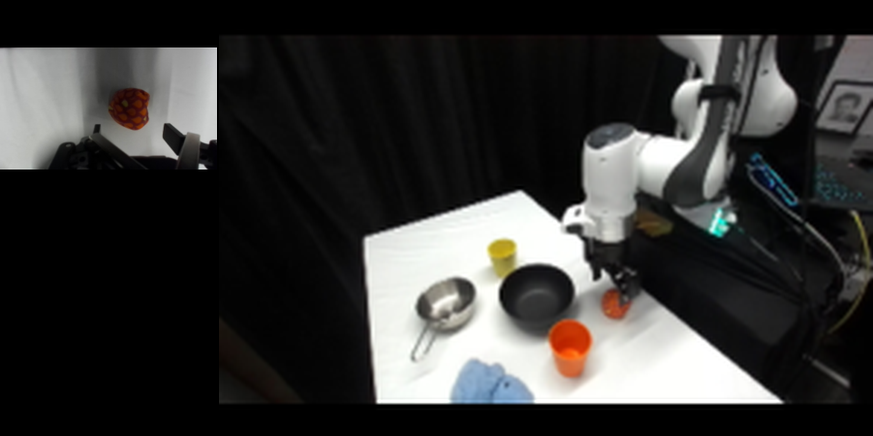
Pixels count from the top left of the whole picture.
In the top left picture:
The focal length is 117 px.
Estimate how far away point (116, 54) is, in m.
0.192
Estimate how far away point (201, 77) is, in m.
0.207
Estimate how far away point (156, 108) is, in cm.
21.5
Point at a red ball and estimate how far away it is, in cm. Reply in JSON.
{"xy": [129, 108], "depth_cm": 16.1}
